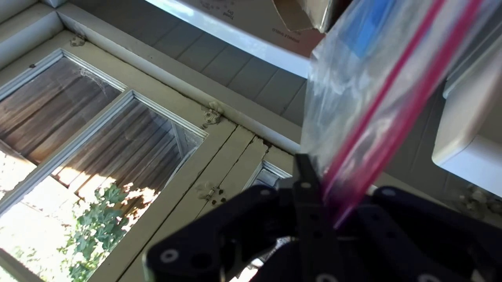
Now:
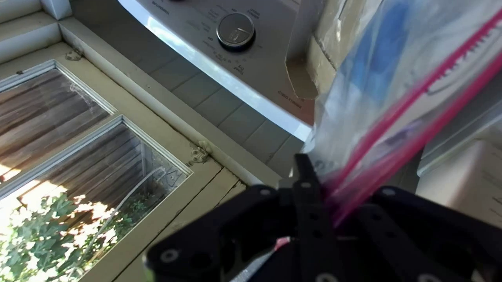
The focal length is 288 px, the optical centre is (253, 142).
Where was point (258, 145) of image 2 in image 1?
[271, 98]
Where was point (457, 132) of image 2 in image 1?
[485, 39]
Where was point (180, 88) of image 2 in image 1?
[185, 54]
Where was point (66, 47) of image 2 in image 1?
[69, 34]
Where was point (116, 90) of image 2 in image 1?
[122, 67]
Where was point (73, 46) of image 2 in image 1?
[75, 32]
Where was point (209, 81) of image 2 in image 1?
[213, 42]
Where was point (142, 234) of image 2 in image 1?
[168, 198]
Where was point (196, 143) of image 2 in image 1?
[207, 106]
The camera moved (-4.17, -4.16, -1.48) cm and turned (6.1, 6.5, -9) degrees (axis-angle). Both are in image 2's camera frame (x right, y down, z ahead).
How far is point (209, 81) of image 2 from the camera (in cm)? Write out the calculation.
In image 1: (213, 42)
Lens distortion: small
Corrected for the turn = (213, 42) rotated by (-6.1, -6.5, 9) degrees = (195, 66)
Parallax in y = 66 - 81 = -15 px
Pixels from centre = 66 - 142 = -76 px
Depth = (focal length * move down - pixels from centre * move ahead) / parallax = (288 * (-4.16) - (-76) * (-1.48)) / (-15) = (-1198.08 - 112.48) / (-15) = -1310.56 / (-15) = 87.4 cm
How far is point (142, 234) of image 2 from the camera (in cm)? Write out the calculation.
In image 1: (168, 198)
Lens distortion: small
Corrected for the turn = (168, 198) rotated by (-6.1, -6.5, 9) degrees = (118, 216)
Parallax in x = 118 - 142 = -24 px
Pixels from centre = 118 - 253 = -135 px
Depth = (focal length * move right - pixels from centre * move ahead) / parallax = (288 * (-4.17) - (-135) * (-1.48)) / (-24) = (-1200.96 - 199.8) / (-24) = -1400.76 / (-24) = 58.4 cm
